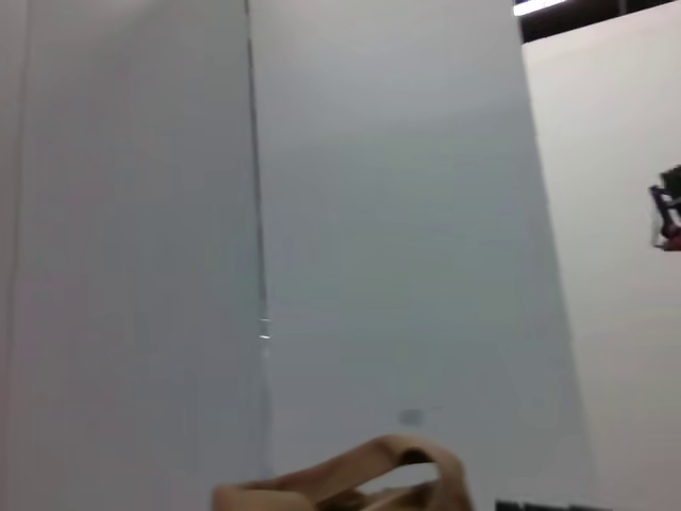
Quick one: the spot at pixel (57, 332) or the spot at pixel (431, 205), which is farther out from the camera?
[a] the spot at pixel (431, 205)
[b] the spot at pixel (57, 332)
Answer: a
What's the camera-distance offset of the spot at pixel (635, 315) beyond the spot at pixel (491, 376)?
[a] 1551 millimeters
[b] 1009 millimeters
Answer: a
So how much further back is the spot at pixel (260, 350) than the spot at pixel (38, 80), then?
[a] 316 millimeters
[b] 218 millimeters
Answer: a
Depth estimate for the grey wall at (371, 212), please.
[a] 654 millimeters
[b] 1364 millimeters
[c] 945 millimeters
Answer: c
the depth at the spot at pixel (365, 60)?
[a] 990 millimeters
[b] 1440 millimeters
Answer: a
Estimate the true distance between the spot at pixel (365, 60) and the grey wall at (371, 212).
[a] 140 millimeters
[b] 239 millimeters
Answer: b
